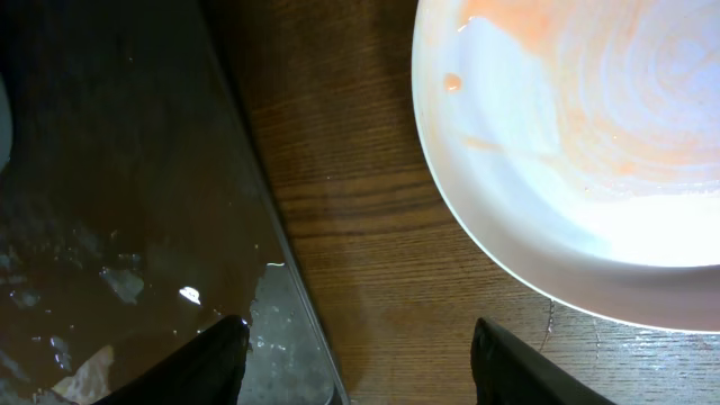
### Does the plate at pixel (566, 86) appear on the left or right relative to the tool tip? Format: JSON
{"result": "right"}

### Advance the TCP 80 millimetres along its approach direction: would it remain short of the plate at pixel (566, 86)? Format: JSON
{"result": false}

